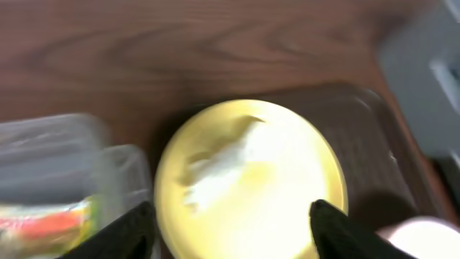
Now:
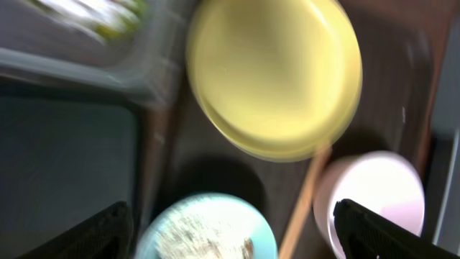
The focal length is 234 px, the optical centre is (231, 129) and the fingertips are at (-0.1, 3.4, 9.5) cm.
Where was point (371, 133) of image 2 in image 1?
[375, 192]
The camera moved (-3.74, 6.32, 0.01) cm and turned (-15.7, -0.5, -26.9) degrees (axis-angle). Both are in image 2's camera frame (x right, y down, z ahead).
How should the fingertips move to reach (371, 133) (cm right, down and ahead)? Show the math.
In image 1: (375, 192)
Lens distortion: small
With the camera's turn undone = (375, 192) rotated by (15.7, 0.5, 26.9) degrees = (341, 183)
Disparity in y = 183 - 133 = 50 px
Pixels from centre = 183 - 129 = 54 px
Depth = (focal length · move down - pixels from centre · move ahead) / disparity = (234 · 6.32 - 54 · 0.01) / 50 = (1478.88 - 0.54) / 50 = 1478.34 / 50 = 29.6 cm
Right of the camera ≈ 17.9 cm
Down from the camera ≈ 0.4 cm
From the fingertips = (right, down, depth) - fingertips = (17.9, 0.4, 29.6) - (-0.1, 3.4, 9.5) = (18.0, -3.0, 20.1) cm
If I closed now, would that point be between the fingertips? no
